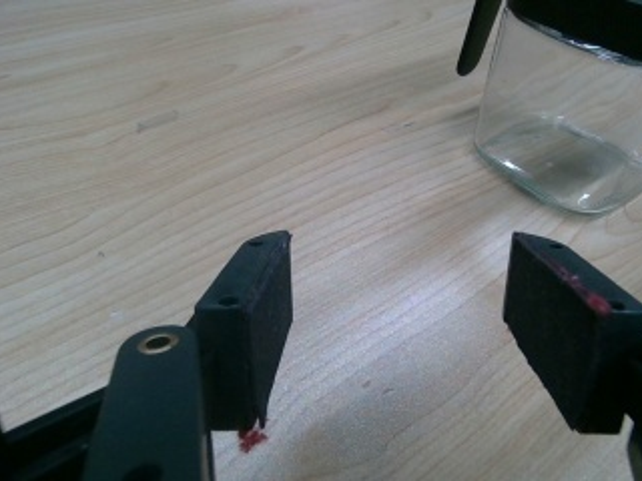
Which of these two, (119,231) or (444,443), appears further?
(119,231)

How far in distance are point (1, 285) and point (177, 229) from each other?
61 mm

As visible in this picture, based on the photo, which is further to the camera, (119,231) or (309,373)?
(119,231)

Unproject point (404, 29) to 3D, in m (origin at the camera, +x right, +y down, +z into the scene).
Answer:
(0.061, -0.155, 0.313)

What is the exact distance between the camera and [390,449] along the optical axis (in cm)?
11.6

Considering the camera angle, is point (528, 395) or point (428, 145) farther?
point (428, 145)

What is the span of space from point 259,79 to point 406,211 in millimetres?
139

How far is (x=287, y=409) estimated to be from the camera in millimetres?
125

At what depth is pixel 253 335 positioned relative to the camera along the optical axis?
72 mm

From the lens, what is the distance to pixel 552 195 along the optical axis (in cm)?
17.5

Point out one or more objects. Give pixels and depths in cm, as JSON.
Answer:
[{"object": "jar", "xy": [582, 111], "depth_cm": 15.1}]

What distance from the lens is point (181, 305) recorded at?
0.152 metres

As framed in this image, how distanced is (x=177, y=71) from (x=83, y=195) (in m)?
0.116

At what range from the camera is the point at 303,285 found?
156 mm

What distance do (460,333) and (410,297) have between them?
0.021 meters

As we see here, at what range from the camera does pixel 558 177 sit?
169 millimetres

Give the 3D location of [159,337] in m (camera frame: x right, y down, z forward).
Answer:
(-0.024, 0.015, 0.068)

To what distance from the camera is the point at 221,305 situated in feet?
0.230
